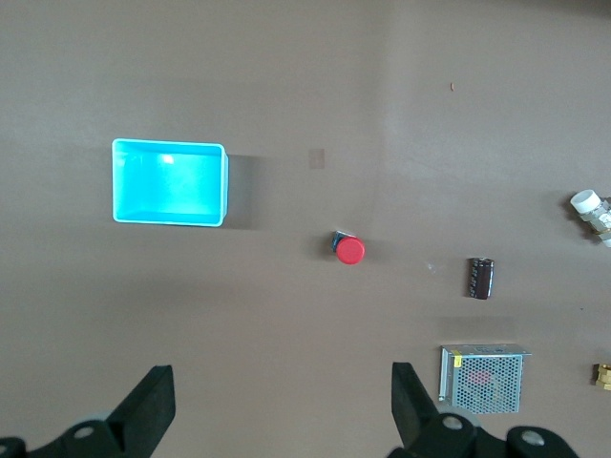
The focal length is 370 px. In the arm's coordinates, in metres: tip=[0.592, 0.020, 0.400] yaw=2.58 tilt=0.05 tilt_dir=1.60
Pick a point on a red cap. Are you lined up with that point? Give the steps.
Red cap: pixel (350, 248)
Where the gripper would land: (294, 239)
Offset right in the picture ≈ 0.077 m
Offset up in the picture ≈ -0.004 m
Picture right, in the arm's axes = (cos(yaw), sin(yaw)) = (cos(2.58), sin(2.58)) = (-0.846, 0.533)
Picture up, in the arm's axes = (-sin(yaw), cos(yaw)) = (-0.533, -0.846)
Move = offset right · picture right + offset up · picture up = 0.077 · (-0.846, 0.533) + (-0.004) · (-0.533, -0.846) = (-0.063, 0.044) m
Goal = tip + move = (0.592, 0.020) + (-0.063, 0.044) = (0.529, 0.064) m
Distance to move = √((-0.063)² + 0.044²) = 0.077 m
Lined up (within 0.02 m)? 0.077 ≥ 0.02, so no
